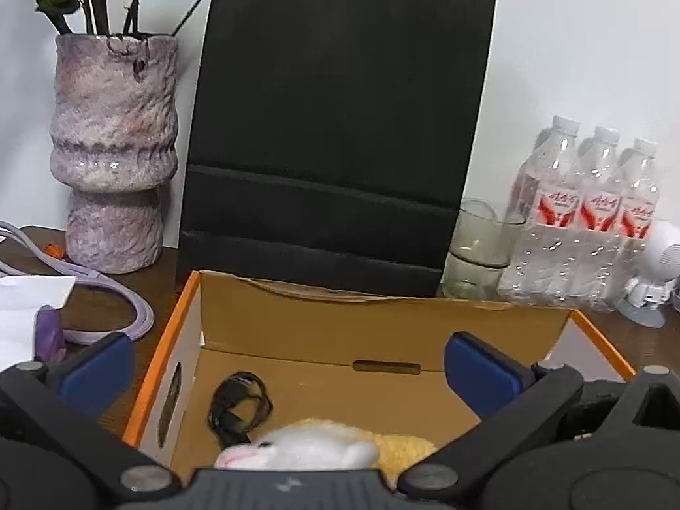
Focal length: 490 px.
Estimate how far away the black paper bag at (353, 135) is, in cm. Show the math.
Real span ≈ 25.2 cm
Edges: (193, 112), (470, 153)
Apparent span = √((470 − 193)² + (153 − 112)²) = 280 px
Depth = focal length × real span / apparent span = 490 × 25.2 / 280 = 44.1 cm
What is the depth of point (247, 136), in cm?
43.5
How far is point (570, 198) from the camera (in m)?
0.49
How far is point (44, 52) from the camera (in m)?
0.53
